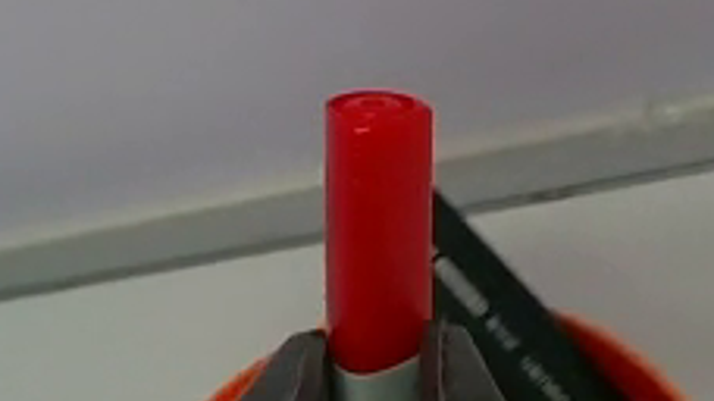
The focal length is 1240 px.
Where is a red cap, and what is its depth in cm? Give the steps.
Location: (377, 130)
Opposite edges: (378, 92), (378, 368)
Span in the image = 368 − 92 = 276 px
Physical span ≈ 3.1 cm
Distance from the camera = focal length × physical span / span in the image = 1240 × 3.1 / 276 = 13.9 cm
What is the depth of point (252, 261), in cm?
46.5
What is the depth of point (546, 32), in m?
0.40
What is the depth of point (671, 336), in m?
0.36
